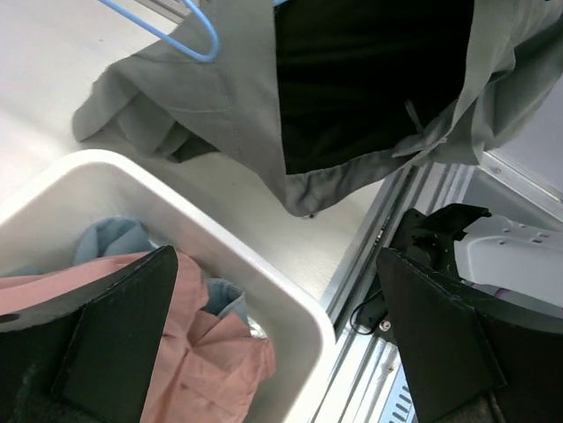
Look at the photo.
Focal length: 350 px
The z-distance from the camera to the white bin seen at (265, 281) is 294 mm.
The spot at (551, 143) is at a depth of 558 mm.
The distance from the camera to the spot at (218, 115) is 260 mm.
